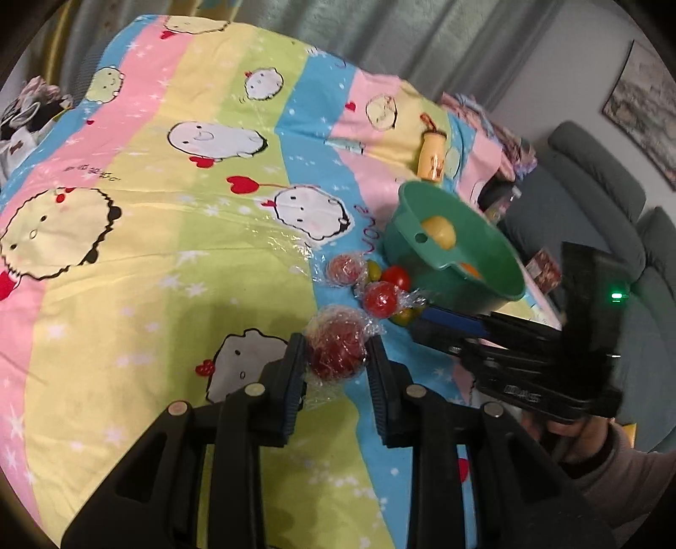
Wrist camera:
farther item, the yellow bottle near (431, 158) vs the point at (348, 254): the yellow bottle near (431, 158)
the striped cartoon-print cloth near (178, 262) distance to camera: 18.1 cm
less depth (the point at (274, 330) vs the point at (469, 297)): the point at (274, 330)
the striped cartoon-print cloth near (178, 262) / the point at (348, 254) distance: 14.9 cm
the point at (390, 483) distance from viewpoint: 13.3 cm
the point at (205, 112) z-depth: 37.0 cm
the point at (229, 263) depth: 20.4 cm
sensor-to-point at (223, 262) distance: 20.2 cm
